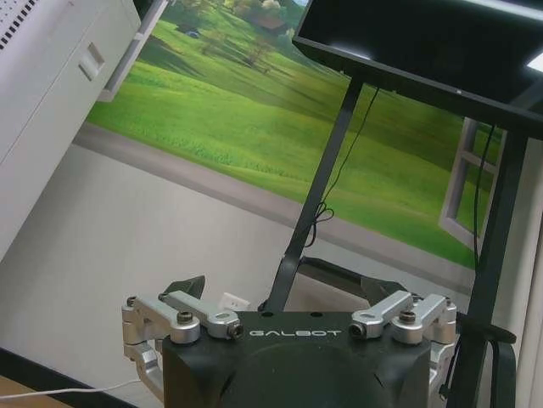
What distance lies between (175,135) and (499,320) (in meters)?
1.12

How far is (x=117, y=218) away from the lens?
103.9 centimetres

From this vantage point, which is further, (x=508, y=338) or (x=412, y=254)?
(x=412, y=254)

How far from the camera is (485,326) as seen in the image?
27.59 inches

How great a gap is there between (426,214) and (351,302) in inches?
14.87

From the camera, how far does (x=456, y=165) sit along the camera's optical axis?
111.8 cm

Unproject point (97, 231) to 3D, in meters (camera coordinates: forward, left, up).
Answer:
(1.027, 0.526, -0.074)

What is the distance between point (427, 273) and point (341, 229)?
29.7 centimetres

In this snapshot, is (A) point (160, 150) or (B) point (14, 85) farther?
(A) point (160, 150)

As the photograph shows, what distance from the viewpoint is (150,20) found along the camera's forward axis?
3.984 ft

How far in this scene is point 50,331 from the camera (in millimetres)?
958

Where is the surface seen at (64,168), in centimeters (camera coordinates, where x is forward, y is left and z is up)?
(106.8, 65.8, 12.6)

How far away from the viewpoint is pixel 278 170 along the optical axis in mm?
1093

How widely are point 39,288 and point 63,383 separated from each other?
0.920 ft

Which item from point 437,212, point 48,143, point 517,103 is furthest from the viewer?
point 437,212

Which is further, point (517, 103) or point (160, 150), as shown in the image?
point (160, 150)

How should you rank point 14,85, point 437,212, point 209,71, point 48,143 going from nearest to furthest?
point 14,85, point 48,143, point 437,212, point 209,71

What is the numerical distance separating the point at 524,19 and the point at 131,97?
1.23 metres

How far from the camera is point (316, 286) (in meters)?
1.01

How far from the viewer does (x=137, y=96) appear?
113.8cm

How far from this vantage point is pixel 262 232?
1.04 m

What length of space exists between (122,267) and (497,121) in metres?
1.17

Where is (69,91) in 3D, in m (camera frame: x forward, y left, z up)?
(0.798, 0.481, 0.282)
